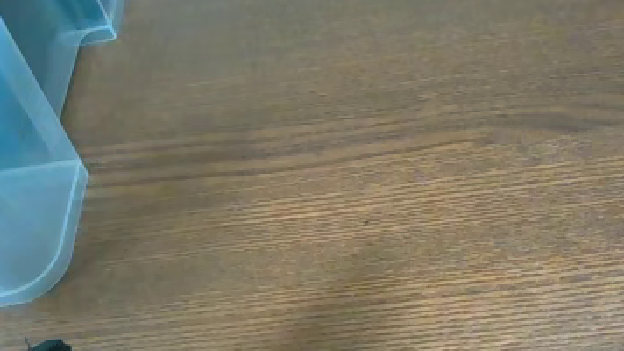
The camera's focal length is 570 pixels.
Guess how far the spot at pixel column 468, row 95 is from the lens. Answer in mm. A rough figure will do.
The image puts the spot at pixel column 468, row 95 at a depth of 281 millimetres.

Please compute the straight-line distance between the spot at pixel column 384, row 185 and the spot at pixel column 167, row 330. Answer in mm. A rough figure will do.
Going straight from the spot at pixel column 384, row 185 to the spot at pixel column 167, row 330 covers 111 millimetres.

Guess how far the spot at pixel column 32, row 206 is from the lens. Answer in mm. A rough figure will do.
The z-distance from the camera to the spot at pixel column 32, row 206 is 275 millimetres.

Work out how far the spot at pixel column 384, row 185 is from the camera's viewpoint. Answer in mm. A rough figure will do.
The distance from the camera to the spot at pixel column 384, row 185 is 258 millimetres.

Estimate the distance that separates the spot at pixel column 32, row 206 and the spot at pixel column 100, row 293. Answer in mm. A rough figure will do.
The vector from the spot at pixel column 32, row 206 to the spot at pixel column 100, row 293 has a length of 61 millimetres.

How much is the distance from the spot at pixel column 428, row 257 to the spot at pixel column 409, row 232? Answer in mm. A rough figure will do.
From the spot at pixel column 428, row 257 to the spot at pixel column 409, row 232 it is 14 millimetres.

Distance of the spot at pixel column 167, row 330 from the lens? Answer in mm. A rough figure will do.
The spot at pixel column 167, row 330 appears at a camera distance of 233 millimetres.

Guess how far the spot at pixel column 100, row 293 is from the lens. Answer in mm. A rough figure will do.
The spot at pixel column 100, row 293 appears at a camera distance of 248 millimetres.

